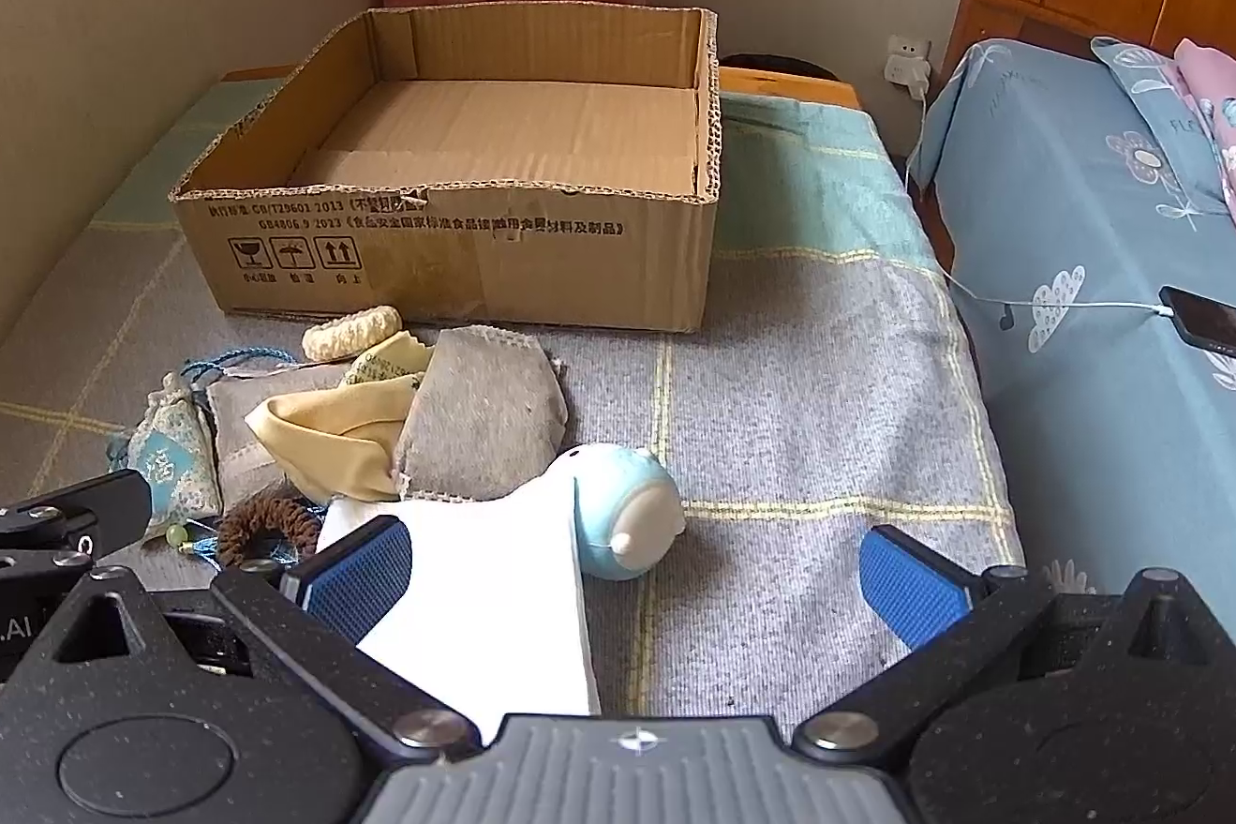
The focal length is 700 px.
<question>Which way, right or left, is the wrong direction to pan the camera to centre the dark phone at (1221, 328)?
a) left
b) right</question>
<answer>a</answer>
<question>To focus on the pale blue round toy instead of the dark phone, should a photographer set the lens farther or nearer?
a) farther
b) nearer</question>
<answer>b</answer>
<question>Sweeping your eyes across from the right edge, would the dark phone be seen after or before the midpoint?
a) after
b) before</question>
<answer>b</answer>
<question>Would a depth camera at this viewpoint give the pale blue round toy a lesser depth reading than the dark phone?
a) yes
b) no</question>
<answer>a</answer>
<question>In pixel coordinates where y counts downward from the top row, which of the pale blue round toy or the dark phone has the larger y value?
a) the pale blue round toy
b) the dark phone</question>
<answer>a</answer>
